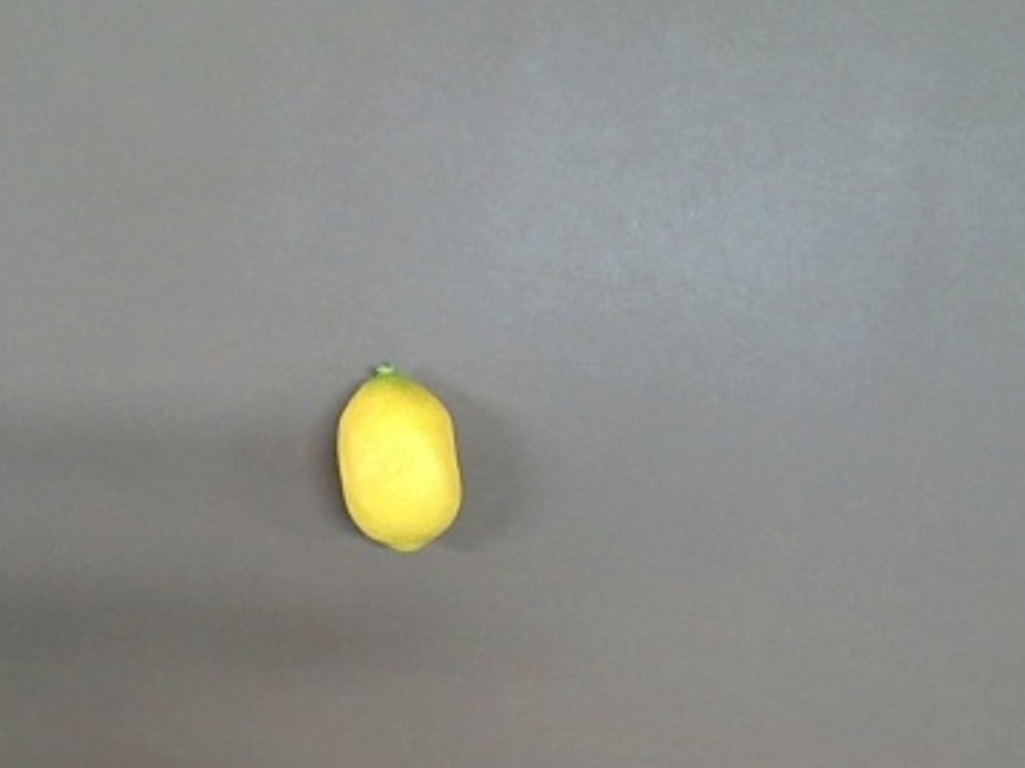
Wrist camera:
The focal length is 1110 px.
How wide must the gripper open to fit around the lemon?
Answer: 5.6 cm
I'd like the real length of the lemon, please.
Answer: 9.4 cm
